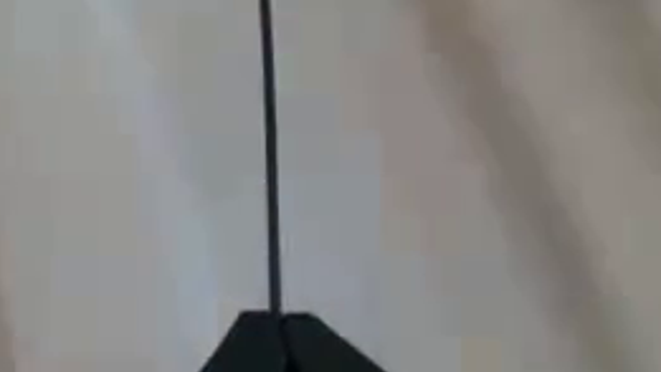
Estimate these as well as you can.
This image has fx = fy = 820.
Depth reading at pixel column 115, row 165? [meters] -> 0.163
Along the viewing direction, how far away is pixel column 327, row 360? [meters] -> 0.091
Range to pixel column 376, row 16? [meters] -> 0.190
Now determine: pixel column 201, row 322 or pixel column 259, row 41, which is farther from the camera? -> pixel column 259, row 41
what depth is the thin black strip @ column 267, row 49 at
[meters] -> 0.181
